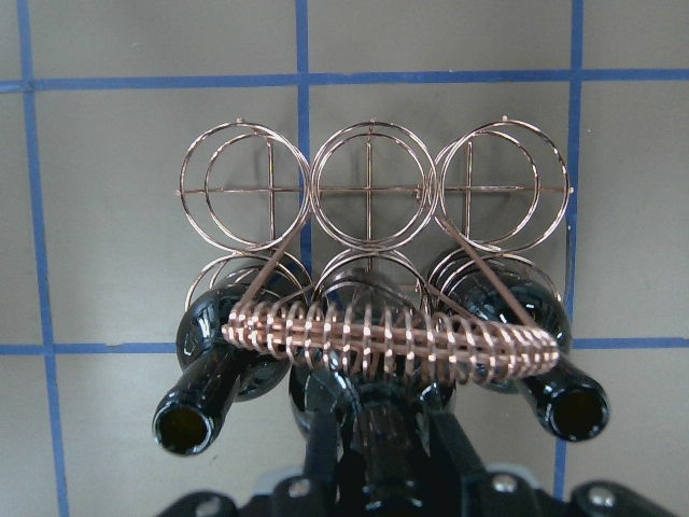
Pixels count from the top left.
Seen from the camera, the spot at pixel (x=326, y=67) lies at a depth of 16.9 inches.
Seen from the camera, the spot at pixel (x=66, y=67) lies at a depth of 17.0 inches.
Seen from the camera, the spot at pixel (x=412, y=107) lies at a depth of 17.0 inches.
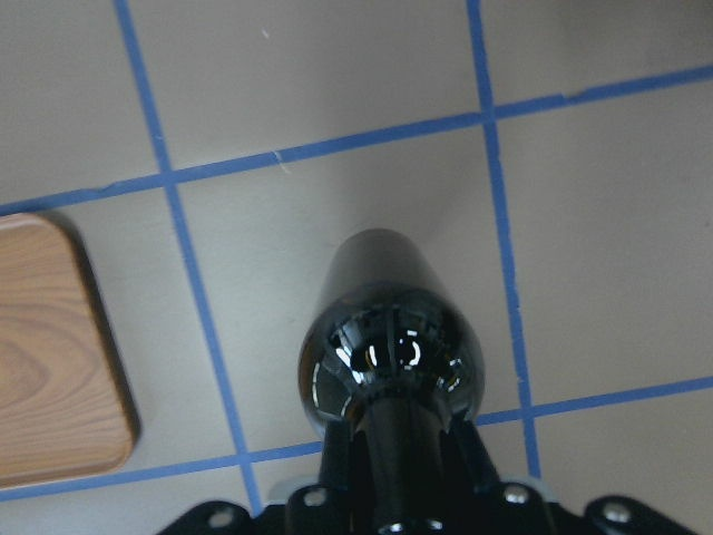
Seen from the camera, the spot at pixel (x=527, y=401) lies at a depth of 16.7 inches.
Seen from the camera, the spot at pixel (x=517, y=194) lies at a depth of 15.2 inches.
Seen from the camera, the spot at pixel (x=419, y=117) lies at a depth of 14.8 inches.
